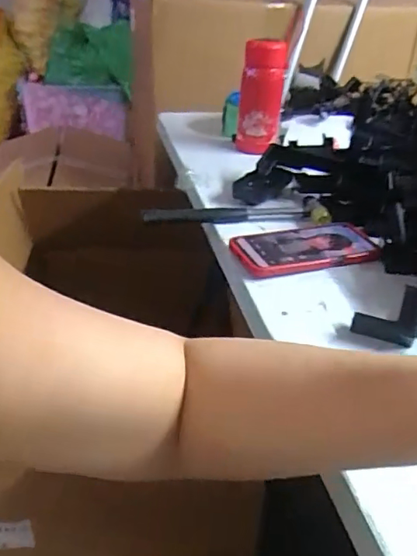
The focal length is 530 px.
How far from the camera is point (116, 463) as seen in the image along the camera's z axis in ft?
1.03

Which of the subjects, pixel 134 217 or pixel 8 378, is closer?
pixel 8 378

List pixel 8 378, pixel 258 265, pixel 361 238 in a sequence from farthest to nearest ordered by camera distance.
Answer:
pixel 361 238 → pixel 258 265 → pixel 8 378

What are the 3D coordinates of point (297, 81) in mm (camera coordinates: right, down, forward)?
(199, -442, 1177)

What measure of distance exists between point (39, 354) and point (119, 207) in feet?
2.67

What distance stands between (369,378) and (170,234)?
0.89 m

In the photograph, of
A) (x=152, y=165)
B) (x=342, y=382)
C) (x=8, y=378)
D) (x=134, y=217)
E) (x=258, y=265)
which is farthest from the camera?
(x=152, y=165)

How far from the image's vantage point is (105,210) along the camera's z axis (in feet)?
3.54

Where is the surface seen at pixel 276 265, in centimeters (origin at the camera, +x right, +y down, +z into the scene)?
(7.2, -1.4, 55.7)

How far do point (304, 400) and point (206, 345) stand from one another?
0.08 metres

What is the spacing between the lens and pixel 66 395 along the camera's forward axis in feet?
0.87

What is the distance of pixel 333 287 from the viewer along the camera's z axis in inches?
22.20

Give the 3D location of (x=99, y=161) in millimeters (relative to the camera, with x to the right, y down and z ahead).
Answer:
(-318, -339, 1523)

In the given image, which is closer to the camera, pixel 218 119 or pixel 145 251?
pixel 218 119

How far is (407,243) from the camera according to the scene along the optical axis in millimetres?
583

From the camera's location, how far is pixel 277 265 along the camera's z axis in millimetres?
557

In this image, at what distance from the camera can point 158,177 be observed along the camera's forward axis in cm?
150.4

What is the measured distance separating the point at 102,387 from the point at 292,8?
3.733 ft

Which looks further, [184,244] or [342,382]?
[184,244]

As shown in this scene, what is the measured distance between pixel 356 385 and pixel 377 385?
10 mm

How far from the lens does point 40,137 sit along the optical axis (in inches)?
68.54

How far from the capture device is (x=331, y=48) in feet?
4.05

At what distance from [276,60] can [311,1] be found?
0.45m
